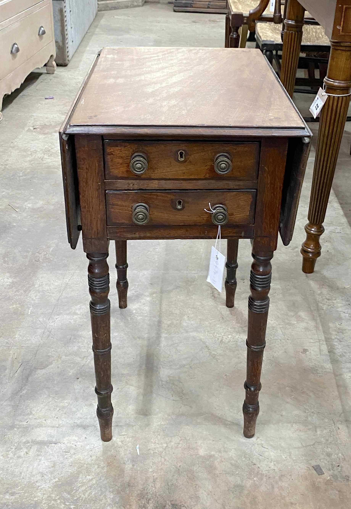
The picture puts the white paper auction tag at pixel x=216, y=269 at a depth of 1.75 metres.
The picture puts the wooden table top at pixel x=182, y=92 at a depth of 1.70 metres.
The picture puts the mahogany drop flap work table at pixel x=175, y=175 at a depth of 1.59 metres.
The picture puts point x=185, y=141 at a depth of 1.56 metres.
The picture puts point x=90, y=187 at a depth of 1.58 metres.
